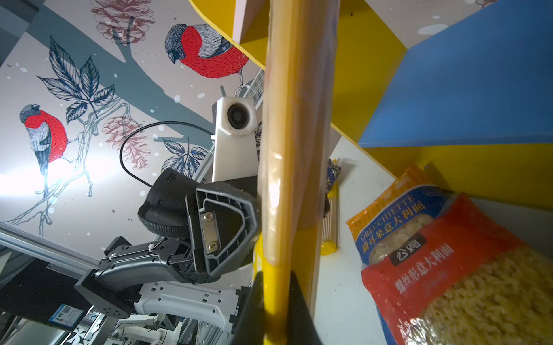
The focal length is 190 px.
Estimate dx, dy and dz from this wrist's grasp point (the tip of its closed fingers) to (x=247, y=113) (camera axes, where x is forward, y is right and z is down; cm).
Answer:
(9.4, -2.6, -10.1)

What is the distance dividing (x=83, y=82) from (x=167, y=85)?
22.5 cm

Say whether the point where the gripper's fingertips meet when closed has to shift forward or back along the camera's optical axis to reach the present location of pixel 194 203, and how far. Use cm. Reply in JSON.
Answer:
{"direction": "forward", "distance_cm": 7.6}

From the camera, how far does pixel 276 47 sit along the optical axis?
2.40 inches

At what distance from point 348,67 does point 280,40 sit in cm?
33.3

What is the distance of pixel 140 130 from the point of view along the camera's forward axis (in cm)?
62.3

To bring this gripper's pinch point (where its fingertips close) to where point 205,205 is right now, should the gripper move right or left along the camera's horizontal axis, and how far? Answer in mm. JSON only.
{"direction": "left", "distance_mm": 53}

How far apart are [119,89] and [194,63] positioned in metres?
0.237

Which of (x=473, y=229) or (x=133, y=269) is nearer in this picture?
(x=473, y=229)

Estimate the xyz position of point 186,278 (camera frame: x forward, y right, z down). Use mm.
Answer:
(284, -131, 150)

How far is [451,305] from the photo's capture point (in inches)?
7.55

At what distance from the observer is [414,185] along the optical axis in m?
0.323

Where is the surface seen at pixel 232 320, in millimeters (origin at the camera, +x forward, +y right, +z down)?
(378, -84, 277)

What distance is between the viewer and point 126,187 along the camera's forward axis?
0.628m

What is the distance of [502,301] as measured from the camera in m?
0.169

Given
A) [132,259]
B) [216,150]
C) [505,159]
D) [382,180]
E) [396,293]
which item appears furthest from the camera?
[382,180]

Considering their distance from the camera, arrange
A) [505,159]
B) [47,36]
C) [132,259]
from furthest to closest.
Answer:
[47,36], [132,259], [505,159]

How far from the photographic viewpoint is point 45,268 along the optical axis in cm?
64.1

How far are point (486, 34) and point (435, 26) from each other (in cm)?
35.0

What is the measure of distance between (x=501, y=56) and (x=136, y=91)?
0.798 metres

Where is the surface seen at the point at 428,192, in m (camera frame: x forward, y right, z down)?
(0.304, 0.240, 0.034)

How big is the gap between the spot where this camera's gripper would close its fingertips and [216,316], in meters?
0.380

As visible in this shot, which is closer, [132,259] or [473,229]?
[473,229]

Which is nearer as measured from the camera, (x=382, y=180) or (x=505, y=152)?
(x=505, y=152)

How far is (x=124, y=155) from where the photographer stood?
0.619m

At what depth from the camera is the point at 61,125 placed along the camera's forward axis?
0.570 meters

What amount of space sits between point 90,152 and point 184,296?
1.715 ft
